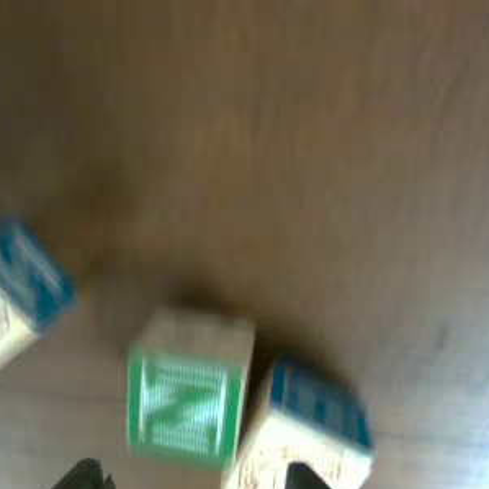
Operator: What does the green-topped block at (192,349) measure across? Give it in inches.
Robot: It measures about 1.2 in.
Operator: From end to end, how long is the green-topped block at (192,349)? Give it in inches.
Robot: Roughly 1.7 in.
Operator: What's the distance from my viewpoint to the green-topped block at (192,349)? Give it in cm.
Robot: Roughly 14.1 cm.
